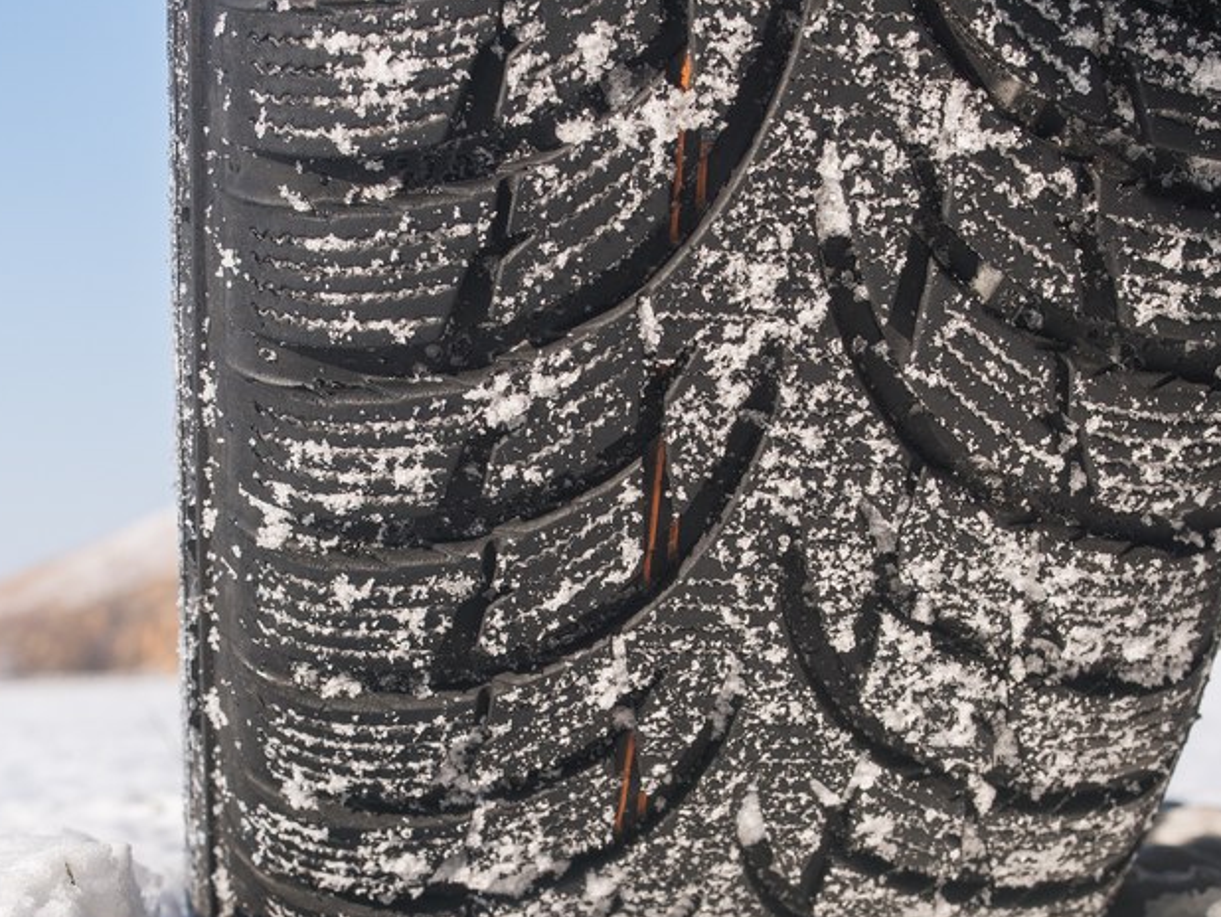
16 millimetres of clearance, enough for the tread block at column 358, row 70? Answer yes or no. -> No
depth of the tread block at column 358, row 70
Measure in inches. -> ~13.6 inches
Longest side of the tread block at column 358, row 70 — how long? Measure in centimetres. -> ~5.0 centimetres
